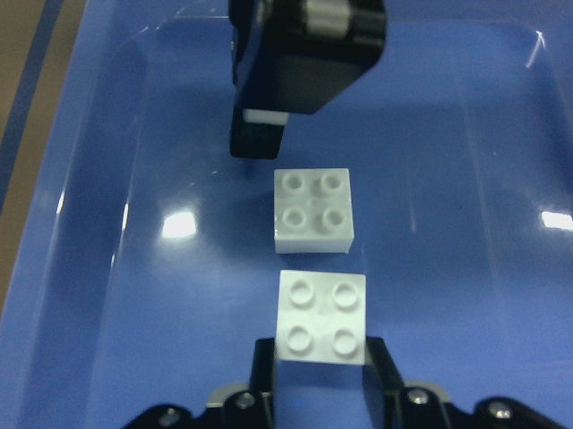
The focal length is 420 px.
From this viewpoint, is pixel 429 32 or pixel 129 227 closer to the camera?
pixel 129 227

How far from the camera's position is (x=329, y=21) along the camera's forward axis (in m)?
0.084

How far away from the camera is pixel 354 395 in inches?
4.53

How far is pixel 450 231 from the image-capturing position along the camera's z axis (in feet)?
0.616

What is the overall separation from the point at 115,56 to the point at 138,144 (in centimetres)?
4.3

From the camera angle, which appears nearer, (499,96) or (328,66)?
(328,66)

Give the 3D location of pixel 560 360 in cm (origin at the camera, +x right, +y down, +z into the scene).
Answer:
(11.0, 5.9, 16.7)

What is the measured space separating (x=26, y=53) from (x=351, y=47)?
21.9 cm

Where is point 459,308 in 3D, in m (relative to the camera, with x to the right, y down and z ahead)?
(0.072, 0.040, 0.175)

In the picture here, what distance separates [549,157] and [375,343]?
13.4 centimetres

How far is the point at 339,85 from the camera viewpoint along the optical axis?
0.104 m

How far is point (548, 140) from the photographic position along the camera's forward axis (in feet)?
0.676

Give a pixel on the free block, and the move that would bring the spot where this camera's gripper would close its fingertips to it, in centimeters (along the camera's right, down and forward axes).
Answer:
(312, 210), offset (-0.2, -5.9, 0.8)

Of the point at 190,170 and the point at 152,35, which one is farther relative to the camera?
the point at 152,35

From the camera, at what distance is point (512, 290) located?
17.8cm

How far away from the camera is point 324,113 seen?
21.2 centimetres

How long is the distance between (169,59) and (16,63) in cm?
8.4

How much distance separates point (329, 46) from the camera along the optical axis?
0.087m

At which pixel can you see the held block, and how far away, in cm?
[321,317], 14.8 cm
